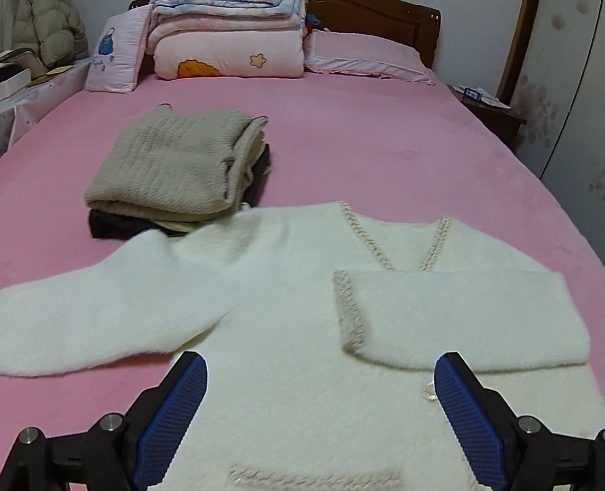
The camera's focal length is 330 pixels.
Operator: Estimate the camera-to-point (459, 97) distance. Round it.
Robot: Around 1.50 m.
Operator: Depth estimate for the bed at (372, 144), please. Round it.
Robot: Around 0.79 m.
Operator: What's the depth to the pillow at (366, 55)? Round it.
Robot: 1.37 m from the camera.
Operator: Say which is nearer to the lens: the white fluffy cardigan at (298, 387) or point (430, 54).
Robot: The white fluffy cardigan at (298, 387) sits closer.
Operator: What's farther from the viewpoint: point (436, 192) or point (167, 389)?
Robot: Point (436, 192) is more distant.
